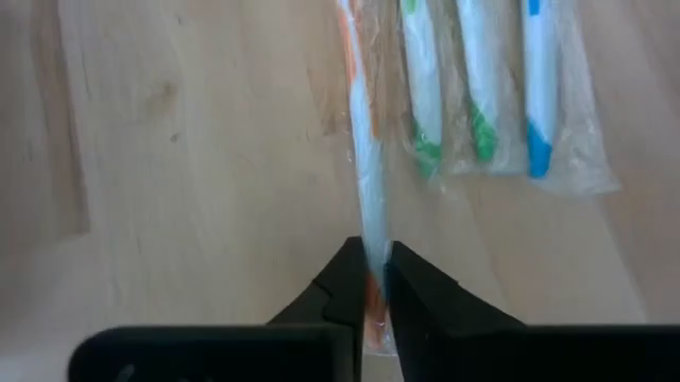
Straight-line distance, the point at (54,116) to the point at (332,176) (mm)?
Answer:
They're about 106 millimetres apart.
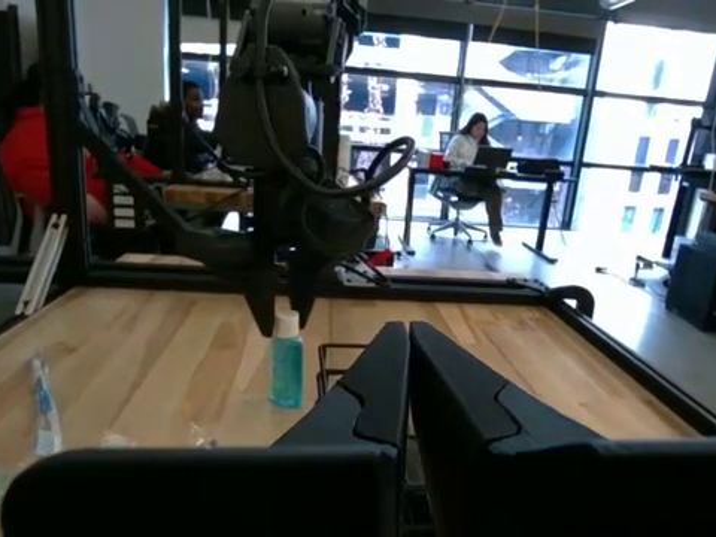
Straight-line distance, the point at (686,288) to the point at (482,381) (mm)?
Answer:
They're about 3620 millimetres apart.
